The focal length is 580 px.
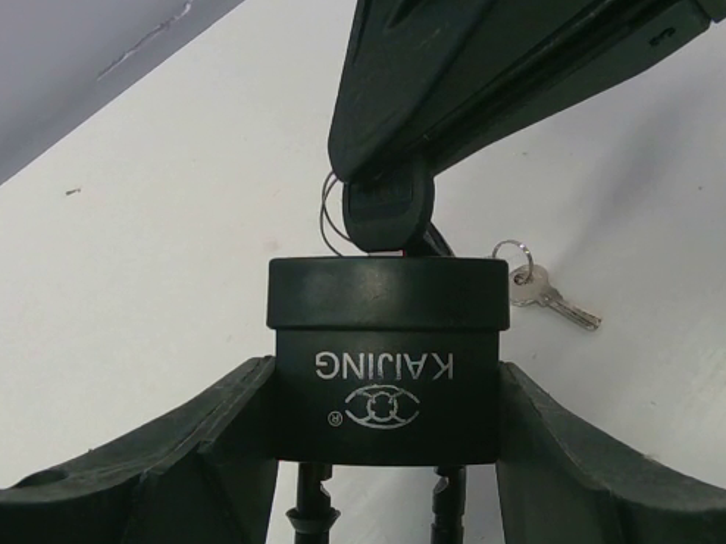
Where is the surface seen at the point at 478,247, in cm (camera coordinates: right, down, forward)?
(5.4, -1.1, 26.5)

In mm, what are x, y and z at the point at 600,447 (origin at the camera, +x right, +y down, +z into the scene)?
(37, 27, 85)

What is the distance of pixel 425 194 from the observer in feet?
0.442

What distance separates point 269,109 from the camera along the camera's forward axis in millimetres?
389

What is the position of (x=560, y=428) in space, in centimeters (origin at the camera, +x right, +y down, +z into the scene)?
(3.3, 2.6, 9.2)

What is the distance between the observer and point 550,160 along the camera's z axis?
282 millimetres

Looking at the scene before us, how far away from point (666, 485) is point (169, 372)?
0.253 metres

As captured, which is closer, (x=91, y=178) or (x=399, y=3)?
(x=399, y=3)

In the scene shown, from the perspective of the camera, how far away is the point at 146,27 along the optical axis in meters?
0.521

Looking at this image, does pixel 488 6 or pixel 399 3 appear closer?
pixel 488 6

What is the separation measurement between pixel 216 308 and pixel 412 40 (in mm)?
207

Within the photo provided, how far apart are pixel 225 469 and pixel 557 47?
0.100 meters

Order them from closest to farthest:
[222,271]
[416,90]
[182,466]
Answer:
1. [182,466]
2. [416,90]
3. [222,271]

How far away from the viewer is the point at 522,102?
0.126m

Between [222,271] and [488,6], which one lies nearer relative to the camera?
[488,6]

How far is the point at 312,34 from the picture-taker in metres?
0.429

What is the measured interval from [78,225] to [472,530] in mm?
312

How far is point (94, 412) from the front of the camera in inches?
11.17

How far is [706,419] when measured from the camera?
0.617 ft

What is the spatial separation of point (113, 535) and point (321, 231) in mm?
247

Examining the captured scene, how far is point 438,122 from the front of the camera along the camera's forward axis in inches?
4.90

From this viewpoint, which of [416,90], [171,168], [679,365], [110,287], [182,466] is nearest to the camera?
[182,466]

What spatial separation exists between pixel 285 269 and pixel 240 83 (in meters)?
0.320
